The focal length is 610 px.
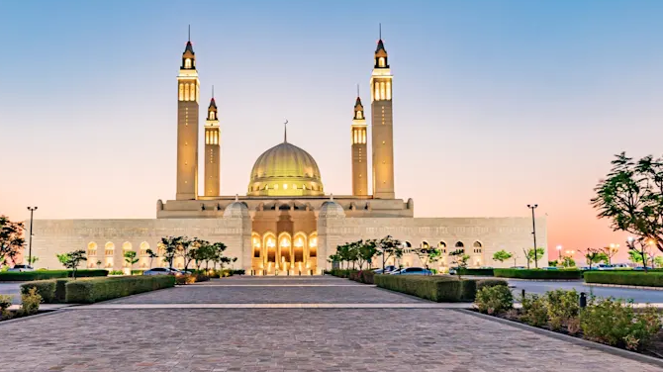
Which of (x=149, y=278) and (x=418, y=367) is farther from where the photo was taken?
(x=149, y=278)

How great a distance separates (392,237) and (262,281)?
3382 centimetres

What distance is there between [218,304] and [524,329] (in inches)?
437

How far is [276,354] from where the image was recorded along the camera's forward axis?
33.2ft

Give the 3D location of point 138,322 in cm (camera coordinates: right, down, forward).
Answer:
(-487, 342, 1520)

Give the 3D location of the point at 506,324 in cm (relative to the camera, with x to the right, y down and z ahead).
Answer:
(421, 335, 1546)

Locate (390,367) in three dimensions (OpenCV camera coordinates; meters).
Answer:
(0.83, 2.61, 9.02)

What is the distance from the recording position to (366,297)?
25880mm

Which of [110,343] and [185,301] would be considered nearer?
[110,343]

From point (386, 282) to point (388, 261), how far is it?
44955 mm

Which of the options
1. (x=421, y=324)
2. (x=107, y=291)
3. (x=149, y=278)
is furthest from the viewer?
(x=149, y=278)

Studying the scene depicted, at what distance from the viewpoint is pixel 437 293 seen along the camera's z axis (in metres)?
22.8

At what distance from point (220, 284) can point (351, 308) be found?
24034mm

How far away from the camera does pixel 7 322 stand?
15.1 meters

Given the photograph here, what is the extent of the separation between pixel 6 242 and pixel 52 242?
65620 millimetres

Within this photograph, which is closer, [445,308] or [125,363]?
[125,363]

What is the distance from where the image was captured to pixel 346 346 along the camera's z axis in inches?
438

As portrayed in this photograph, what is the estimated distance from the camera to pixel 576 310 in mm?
13902

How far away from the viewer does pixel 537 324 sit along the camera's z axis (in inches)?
572

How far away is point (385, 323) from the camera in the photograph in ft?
50.3

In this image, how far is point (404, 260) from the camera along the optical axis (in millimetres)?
79250

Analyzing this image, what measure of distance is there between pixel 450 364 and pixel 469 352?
54.3 inches

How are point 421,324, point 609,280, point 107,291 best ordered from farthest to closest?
point 609,280 > point 107,291 > point 421,324
